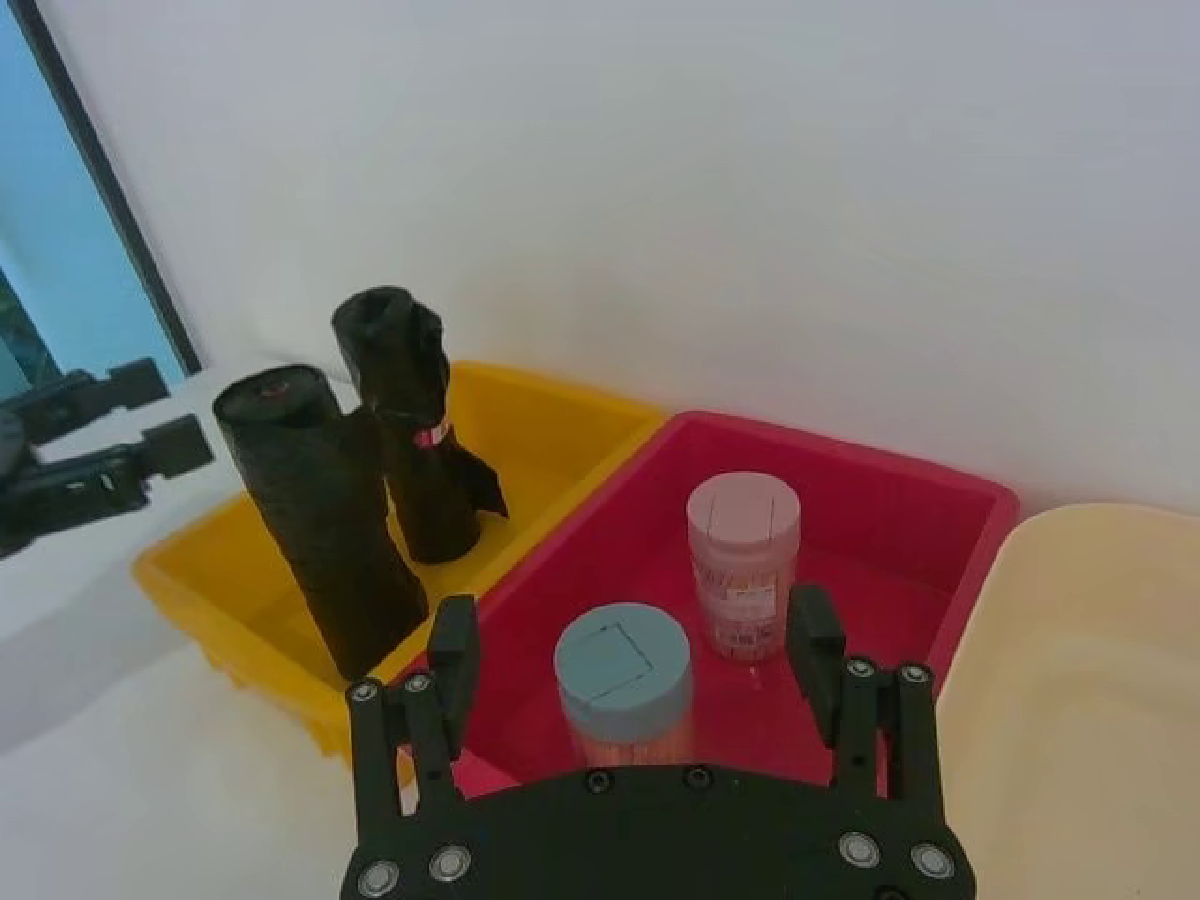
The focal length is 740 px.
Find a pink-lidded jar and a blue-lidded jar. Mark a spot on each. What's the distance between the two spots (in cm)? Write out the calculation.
Pink-lidded jar: at (745, 552), depth ≈ 31.1 cm
Blue-lidded jar: at (623, 685), depth ≈ 25.2 cm
Difference across the image ≈ 6.5 cm
Depth difference = 31.1 − 25.2 = 5.9 cm
Straight-line distance = √(difference across the image² + depth difference²) = √(6.5² + 5.9²) = 8.8 cm
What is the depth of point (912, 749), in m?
0.13
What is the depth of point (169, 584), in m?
0.34
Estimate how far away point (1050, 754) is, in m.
0.30
